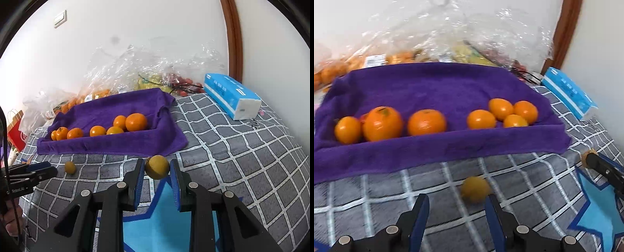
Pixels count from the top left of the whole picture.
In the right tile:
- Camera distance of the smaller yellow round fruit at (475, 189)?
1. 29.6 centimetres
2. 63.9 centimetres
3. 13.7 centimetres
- 3
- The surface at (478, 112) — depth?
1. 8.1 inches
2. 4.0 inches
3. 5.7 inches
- 1
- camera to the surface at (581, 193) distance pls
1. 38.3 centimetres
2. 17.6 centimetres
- 2
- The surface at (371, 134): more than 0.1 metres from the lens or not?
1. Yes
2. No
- 1
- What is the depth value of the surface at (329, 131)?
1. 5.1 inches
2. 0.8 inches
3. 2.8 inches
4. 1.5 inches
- 1
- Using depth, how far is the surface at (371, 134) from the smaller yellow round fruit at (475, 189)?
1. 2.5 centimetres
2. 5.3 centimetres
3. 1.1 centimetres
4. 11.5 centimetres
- 4
